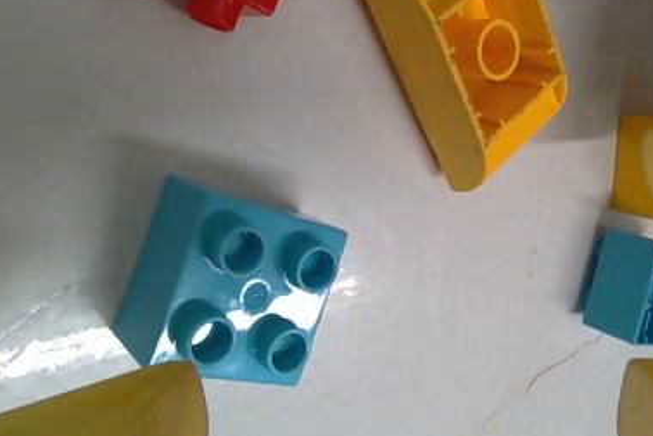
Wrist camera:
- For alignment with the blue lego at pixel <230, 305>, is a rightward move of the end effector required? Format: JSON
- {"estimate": false}
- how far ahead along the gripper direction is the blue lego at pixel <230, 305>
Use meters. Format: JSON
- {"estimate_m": 0.026}
